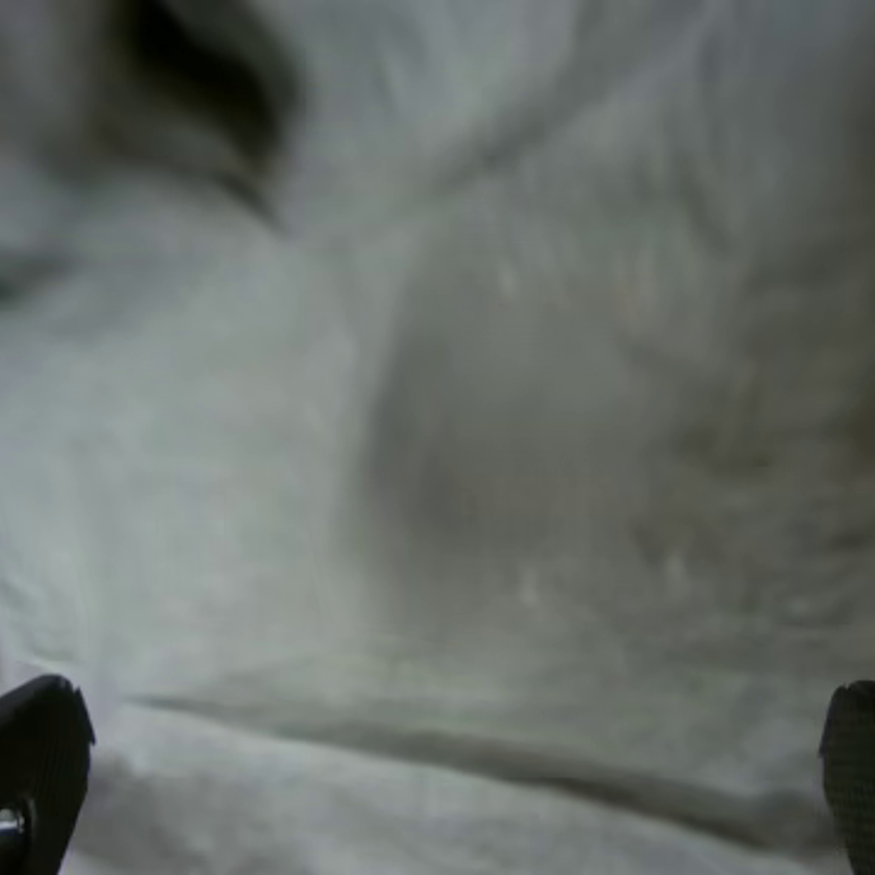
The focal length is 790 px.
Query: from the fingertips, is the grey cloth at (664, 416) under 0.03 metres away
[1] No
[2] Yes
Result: [1] No
